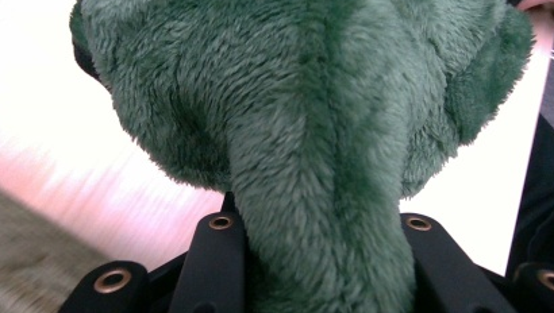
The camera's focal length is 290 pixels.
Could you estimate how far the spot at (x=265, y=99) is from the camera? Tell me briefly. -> Approximately 2.8in.
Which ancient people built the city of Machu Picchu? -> The Inca built Machu Picchu in the 15th century.
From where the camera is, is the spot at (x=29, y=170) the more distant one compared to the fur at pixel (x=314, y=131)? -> yes
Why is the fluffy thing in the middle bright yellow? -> It's actually green, not yellow.
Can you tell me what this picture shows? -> A fluffy green plush item is seen close up between black gripper parts, above a pale, brightly lit surface.
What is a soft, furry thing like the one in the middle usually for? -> It looks like a plush toy, which is normally used for cuddling or playing.
